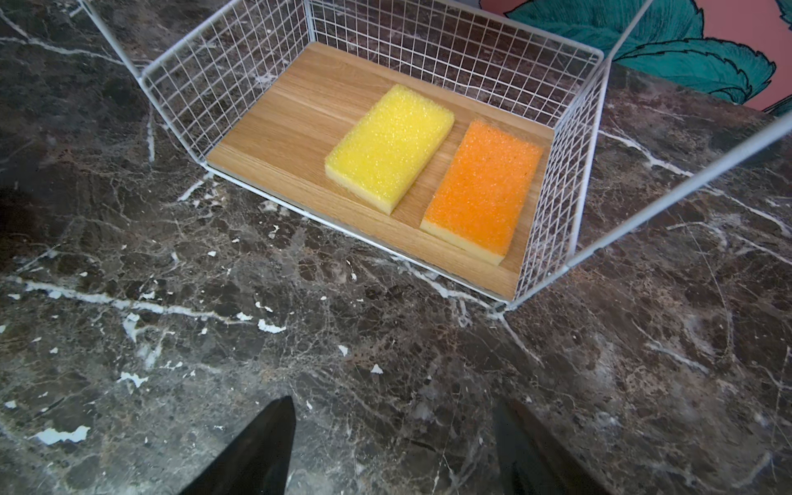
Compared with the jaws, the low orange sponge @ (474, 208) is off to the right.
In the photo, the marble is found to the left of the gripper.
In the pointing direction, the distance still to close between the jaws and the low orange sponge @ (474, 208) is 155 mm.
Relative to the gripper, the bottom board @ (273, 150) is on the left.
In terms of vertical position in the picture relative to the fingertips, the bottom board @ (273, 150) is further up.
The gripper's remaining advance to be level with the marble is 139 mm.
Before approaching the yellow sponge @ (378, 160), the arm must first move 9 mm to the left and 48 mm up.
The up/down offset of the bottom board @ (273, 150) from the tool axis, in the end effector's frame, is 53 mm up.
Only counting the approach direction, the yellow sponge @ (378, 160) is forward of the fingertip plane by 185 mm.
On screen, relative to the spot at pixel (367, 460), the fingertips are higher.
